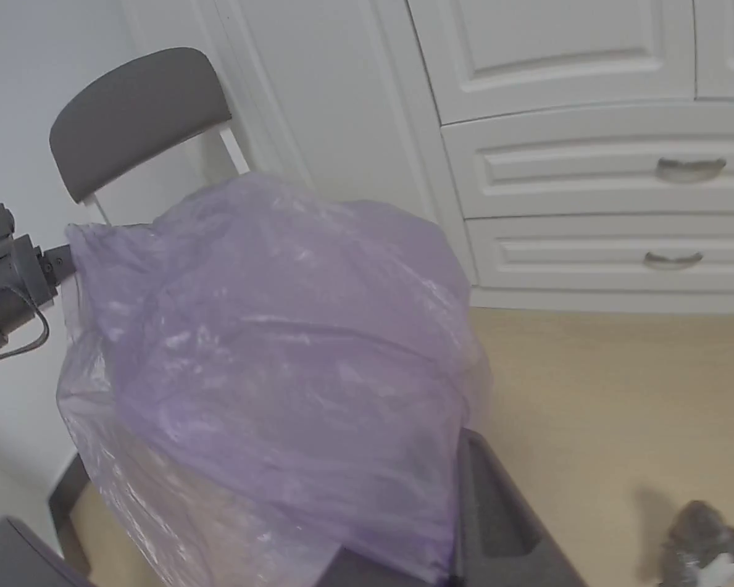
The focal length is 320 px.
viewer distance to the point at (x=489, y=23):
33.1 cm
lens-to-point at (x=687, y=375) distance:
38.7 cm
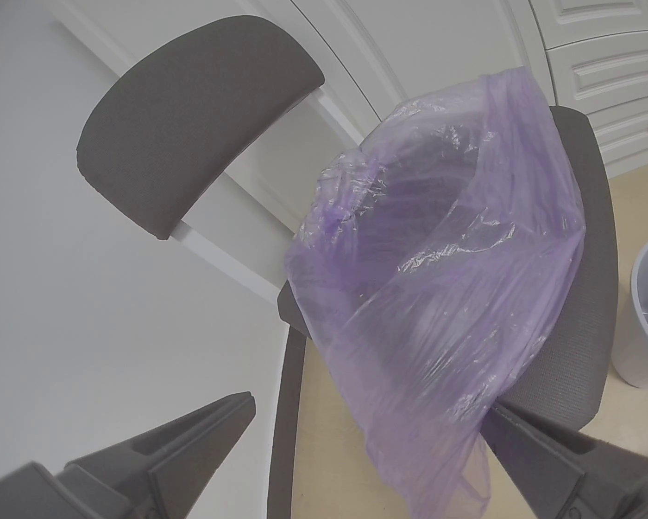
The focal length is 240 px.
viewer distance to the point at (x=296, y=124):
50.4 cm
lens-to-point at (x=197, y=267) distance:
69.4 cm
